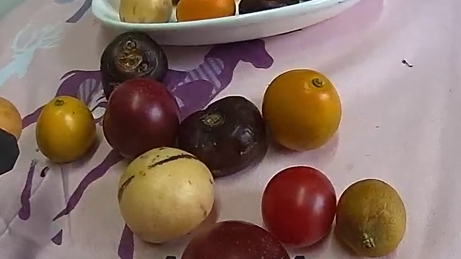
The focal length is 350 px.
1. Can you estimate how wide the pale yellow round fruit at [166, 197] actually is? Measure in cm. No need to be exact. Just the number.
4
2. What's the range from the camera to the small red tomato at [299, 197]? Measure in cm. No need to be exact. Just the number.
13
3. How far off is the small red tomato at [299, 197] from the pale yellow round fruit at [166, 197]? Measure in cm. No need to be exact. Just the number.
5
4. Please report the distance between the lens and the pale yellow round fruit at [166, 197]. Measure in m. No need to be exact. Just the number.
0.13
